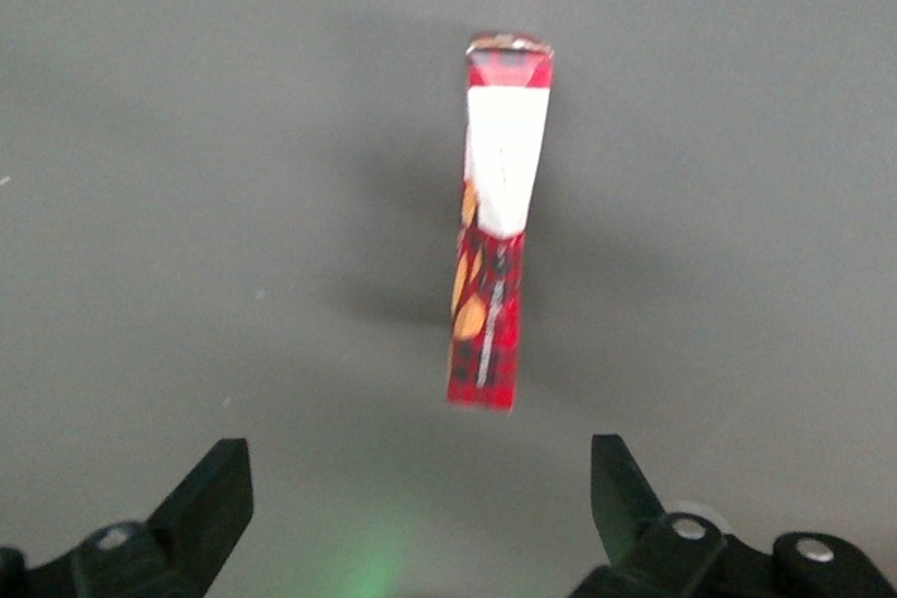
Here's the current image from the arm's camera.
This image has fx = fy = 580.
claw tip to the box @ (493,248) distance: 17 centimeters
